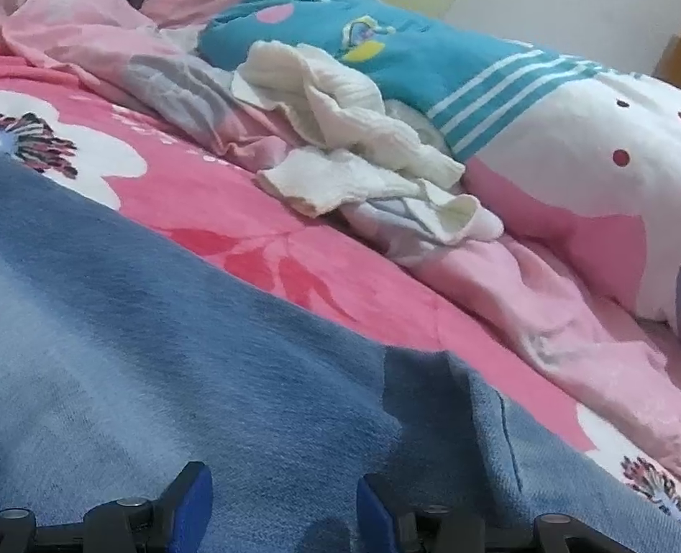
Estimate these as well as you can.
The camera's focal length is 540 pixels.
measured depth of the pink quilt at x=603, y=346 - 19.8 in
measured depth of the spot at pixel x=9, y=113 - 14.2 in
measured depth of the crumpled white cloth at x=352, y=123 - 21.5 in
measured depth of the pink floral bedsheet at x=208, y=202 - 16.1 in
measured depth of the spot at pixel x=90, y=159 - 14.3 in
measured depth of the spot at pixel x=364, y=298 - 15.5 in
